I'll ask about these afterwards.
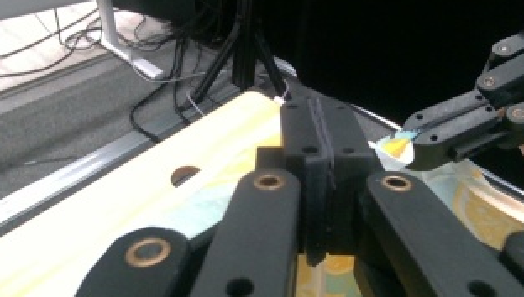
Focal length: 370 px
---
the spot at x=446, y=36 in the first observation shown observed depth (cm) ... 116
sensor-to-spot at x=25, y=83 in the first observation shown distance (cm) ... 164
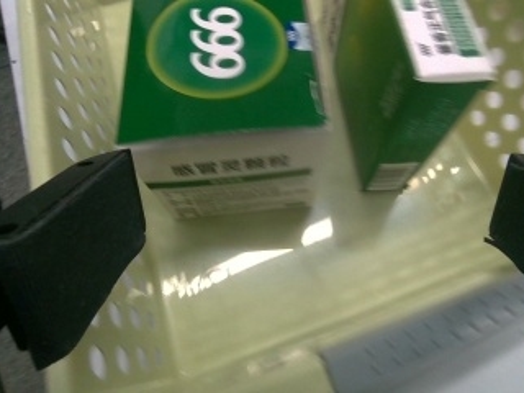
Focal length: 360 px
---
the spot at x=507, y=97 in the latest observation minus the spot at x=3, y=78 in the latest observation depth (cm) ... -93
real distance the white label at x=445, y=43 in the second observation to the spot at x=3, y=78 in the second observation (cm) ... 130
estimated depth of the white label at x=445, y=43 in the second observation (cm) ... 12
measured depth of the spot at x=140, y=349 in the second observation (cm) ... 15
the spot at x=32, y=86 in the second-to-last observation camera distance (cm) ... 164
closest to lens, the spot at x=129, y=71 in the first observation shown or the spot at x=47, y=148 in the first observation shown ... spot at x=47, y=148 in the first observation shown
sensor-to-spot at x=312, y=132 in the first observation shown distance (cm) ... 10
